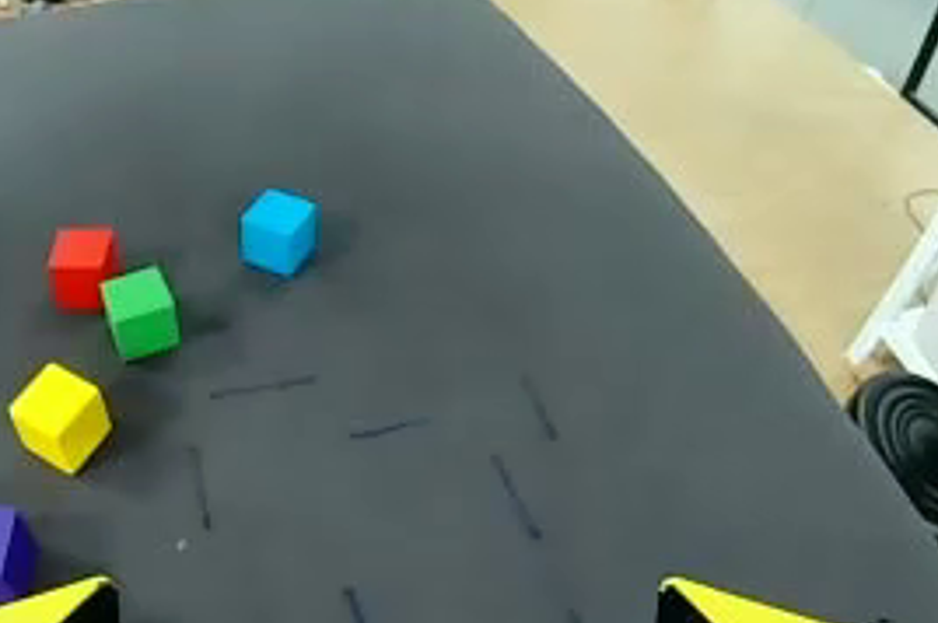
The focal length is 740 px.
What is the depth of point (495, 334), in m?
0.38
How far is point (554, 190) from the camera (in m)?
0.48
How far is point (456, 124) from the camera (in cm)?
52.5
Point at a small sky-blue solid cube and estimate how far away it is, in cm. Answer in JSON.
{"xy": [278, 218], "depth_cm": 38.1}
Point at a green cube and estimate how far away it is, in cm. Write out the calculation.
Pixel: (138, 302)
Edge pixels: (127, 273), (154, 353)
Span in pixels = √((154 - 127)² + (353 - 273)²) = 84 px
Physical span ≈ 4.1 cm
Depth = focal length · physical span / span in pixels = 740 · 4.1 / 84 = 36.1 cm
